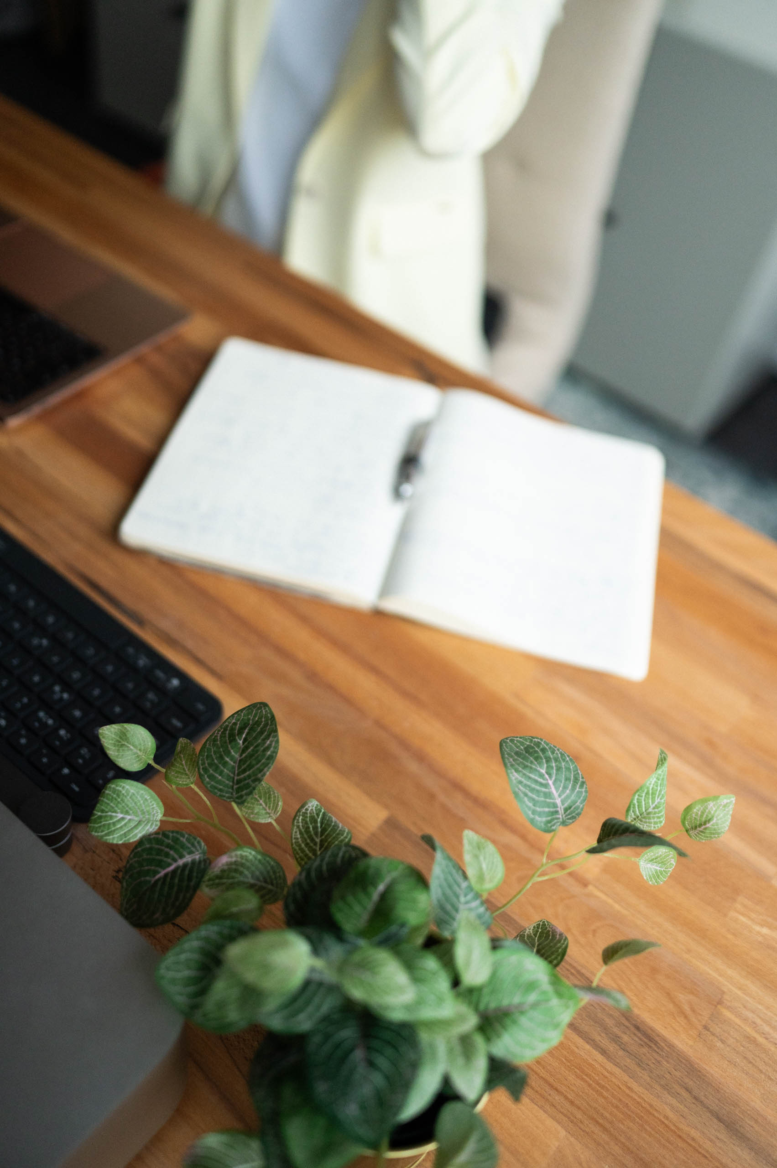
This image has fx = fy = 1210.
| nearest to cam (the open notebook|the green leaf at (361,1071)) | The green leaf. |
| the open notebook span | 0.30 m. |
| the green leaf at (361,1071) real width | 0.05 m. |
